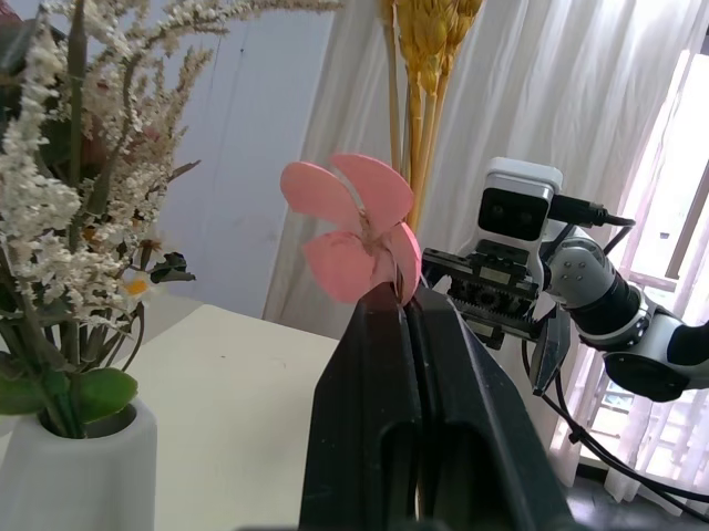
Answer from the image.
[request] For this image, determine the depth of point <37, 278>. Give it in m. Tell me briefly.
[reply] From where the picture was taken, point <37, 278> is about 0.123m away.
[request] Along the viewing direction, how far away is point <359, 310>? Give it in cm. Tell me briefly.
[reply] Point <359, 310> is at a depth of 8.4cm.
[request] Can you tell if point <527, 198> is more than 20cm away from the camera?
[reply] yes
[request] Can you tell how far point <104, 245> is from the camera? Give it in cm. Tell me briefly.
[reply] Along the camera's viewing axis, point <104, 245> is 13.3cm out.
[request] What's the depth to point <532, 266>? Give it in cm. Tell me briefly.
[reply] The depth of point <532, 266> is 28.1cm.
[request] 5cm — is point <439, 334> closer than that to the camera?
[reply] no
